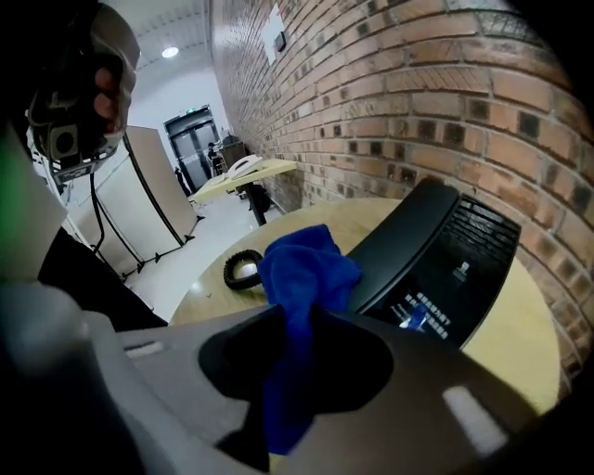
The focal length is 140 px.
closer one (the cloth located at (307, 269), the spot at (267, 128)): the cloth located at (307, 269)
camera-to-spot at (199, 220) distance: 244 centimeters
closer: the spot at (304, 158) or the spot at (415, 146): the spot at (415, 146)
